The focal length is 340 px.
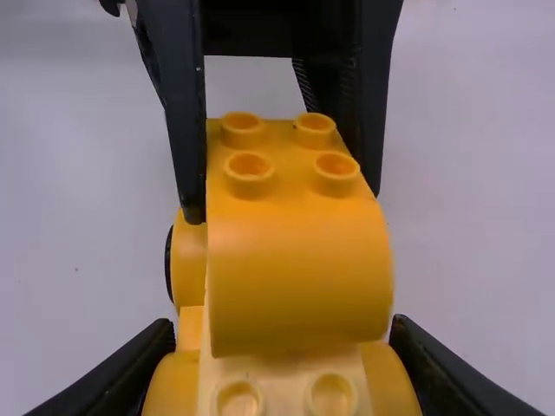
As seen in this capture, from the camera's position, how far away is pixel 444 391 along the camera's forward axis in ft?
0.206

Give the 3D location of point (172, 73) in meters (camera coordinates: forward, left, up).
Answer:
(0.063, 0.020, 0.026)

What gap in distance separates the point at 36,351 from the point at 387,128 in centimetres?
18.8

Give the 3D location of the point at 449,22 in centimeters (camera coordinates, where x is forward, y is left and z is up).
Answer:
(32.4, -16.5, 18.2)

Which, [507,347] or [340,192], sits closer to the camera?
[340,192]

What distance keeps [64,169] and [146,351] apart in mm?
130

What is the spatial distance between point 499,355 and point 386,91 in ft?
0.298

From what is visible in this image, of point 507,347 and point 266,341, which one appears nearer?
point 266,341

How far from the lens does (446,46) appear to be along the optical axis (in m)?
0.282

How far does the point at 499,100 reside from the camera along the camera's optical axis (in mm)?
220

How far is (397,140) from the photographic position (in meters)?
0.186

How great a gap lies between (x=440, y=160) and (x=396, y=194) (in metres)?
0.039

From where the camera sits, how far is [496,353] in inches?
4.18

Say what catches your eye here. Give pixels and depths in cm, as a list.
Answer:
- curved yellow block (298, 269): 5.4 cm

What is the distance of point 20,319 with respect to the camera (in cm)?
11.3

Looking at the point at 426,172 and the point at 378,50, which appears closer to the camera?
the point at 378,50

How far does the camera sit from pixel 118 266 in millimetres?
128

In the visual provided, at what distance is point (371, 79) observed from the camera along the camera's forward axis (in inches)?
2.87
